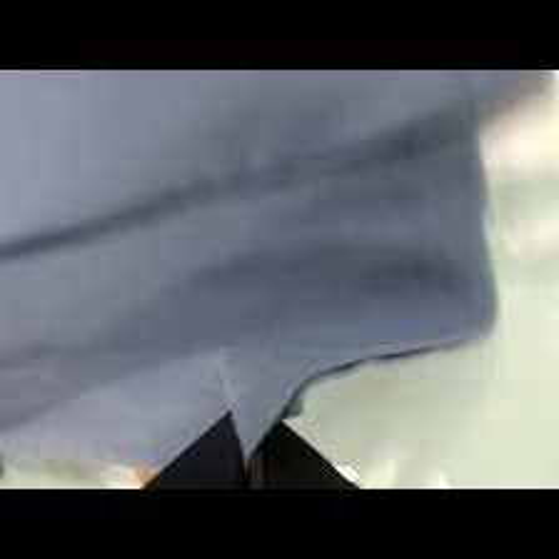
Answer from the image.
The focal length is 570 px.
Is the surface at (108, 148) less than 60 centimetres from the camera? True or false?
true
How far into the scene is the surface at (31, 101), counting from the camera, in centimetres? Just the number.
29.2
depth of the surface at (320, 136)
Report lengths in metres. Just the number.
0.212
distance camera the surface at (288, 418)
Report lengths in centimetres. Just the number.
27.2
